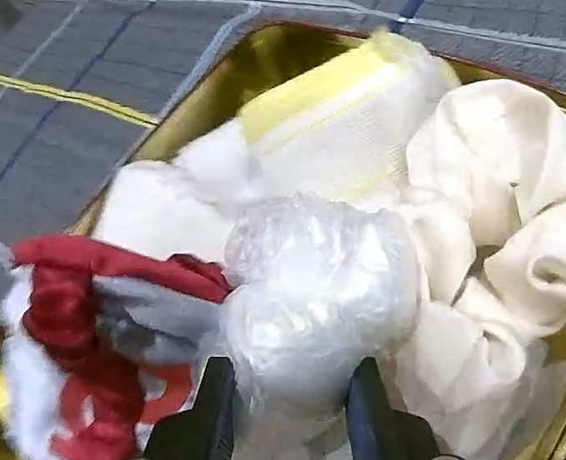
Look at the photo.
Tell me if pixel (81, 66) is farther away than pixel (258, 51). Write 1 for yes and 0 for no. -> 1
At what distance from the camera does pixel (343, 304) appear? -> I'd say 0.115 m.
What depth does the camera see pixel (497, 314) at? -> Maybe 0.118 m.
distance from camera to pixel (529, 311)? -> 0.114 m, roughly.
